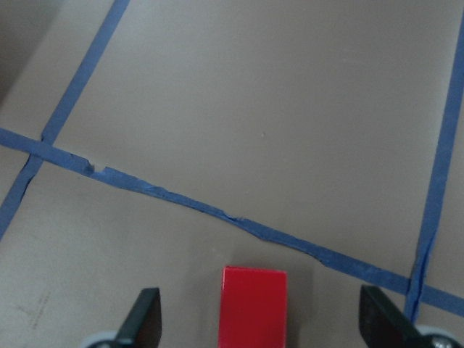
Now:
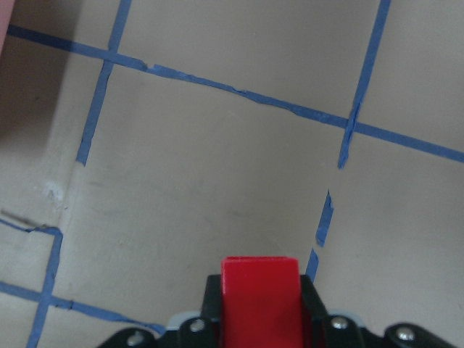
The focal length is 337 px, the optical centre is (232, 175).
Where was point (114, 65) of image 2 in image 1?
[44, 163]
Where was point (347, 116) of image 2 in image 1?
[408, 274]
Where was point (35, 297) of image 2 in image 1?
out of view
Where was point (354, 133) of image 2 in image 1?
[423, 305]
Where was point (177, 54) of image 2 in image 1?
[142, 154]
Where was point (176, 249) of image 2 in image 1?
out of view
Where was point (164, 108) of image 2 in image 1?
[109, 236]
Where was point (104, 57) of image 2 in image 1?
[30, 150]
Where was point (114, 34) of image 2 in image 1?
[55, 119]
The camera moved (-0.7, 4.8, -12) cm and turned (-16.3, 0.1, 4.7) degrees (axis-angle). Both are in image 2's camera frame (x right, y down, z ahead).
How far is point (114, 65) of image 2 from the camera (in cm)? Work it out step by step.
Same point in image 1: (44, 163)
Lens distortion: small
Corrected for the turn = (44, 163) rotated by (16.3, -0.1, -4.7) degrees = (30, 80)
Shift in x = 30 - 114 = -84 px
Pixels from centre = 30 - 232 = -202 px
Depth = (focal length · move right - pixels from centre · move ahead) / shift = (337 · (-0.7) - (-202) · (-12)) / (-84) = (-235.9 - 2424) / (-84) = -2659.9 / (-84) = 31.7 cm
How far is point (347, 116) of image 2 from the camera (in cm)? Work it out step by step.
Same point in image 1: (408, 274)
Lens distortion: small
Corrected for the turn = (408, 274) rotated by (16.3, -0.1, -4.7) degrees = (405, 161)
Shift in x = 405 - 347 = 58 px
Pixels from centre = 405 - 232 = 173 px
Depth = (focal length · move right - pixels from centre · move ahead) / shift = (337 · (-0.7) - 173 · (-12)) / 58 = (-235.9 - (-2076)) / 58 = 1840.1 / 58 = 31.7 cm
